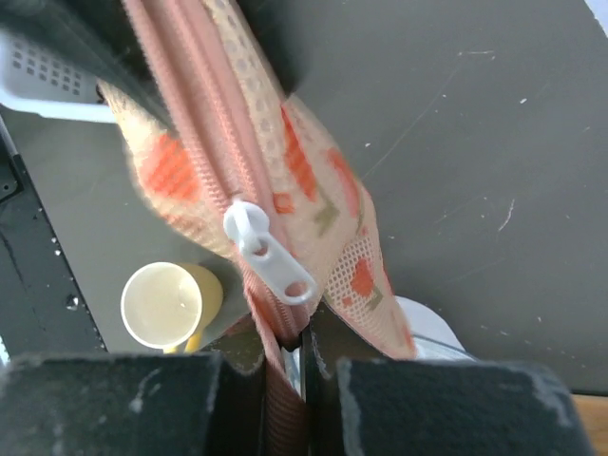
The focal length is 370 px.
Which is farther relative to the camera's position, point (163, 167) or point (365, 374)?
point (163, 167)

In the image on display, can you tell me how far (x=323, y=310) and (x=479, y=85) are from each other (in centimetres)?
43.6

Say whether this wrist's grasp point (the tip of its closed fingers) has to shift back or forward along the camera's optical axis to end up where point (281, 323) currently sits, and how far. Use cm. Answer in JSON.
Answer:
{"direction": "back", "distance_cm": 5.8}

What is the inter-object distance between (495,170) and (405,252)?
14.2cm

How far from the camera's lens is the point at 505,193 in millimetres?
428

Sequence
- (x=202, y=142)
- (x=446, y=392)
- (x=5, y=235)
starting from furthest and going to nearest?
(x=5, y=235) → (x=202, y=142) → (x=446, y=392)

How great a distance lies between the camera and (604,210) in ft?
1.370

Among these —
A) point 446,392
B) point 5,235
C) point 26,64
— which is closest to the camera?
point 446,392

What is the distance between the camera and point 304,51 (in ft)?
1.508

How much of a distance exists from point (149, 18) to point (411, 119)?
1.385 feet

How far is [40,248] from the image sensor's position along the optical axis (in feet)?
1.553

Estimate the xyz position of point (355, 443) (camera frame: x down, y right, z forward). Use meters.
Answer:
(0.018, 0.004, 0.031)

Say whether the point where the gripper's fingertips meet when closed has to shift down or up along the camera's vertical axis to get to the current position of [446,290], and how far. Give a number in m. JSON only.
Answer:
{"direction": "down", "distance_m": 0.048}

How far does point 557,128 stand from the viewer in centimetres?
42.7

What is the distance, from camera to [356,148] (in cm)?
44.7

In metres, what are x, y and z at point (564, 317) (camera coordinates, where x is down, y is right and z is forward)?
(0.098, 0.294, 0.415)

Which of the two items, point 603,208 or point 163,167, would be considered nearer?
point 163,167

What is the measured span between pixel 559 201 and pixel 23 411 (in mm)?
506

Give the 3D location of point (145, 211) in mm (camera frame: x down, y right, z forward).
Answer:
(-25, -199, 467)

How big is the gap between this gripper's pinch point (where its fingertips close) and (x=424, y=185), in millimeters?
331

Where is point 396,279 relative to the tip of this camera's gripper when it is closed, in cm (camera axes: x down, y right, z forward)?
(3.7, 11.2, 28.5)

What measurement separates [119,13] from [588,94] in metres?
0.527

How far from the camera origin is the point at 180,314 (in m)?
0.408

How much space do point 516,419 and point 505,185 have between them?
1.504 ft

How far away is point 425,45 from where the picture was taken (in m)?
0.446

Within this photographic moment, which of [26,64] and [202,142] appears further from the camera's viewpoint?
[26,64]

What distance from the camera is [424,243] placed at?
43.4 cm
